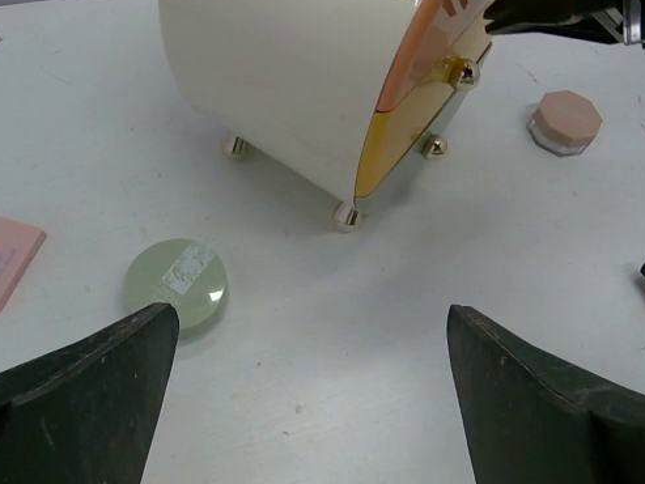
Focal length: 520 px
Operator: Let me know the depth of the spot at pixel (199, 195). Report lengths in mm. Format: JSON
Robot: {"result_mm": 459}
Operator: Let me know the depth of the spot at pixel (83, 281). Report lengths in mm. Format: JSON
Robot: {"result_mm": 409}
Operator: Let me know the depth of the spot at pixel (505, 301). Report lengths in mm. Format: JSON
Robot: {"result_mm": 440}
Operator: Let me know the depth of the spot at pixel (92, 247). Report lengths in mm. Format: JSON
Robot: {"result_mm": 424}
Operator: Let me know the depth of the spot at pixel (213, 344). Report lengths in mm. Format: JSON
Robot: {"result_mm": 395}
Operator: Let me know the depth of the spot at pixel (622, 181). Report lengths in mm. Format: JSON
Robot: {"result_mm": 520}
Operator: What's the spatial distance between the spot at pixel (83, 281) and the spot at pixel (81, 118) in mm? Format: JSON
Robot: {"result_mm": 171}
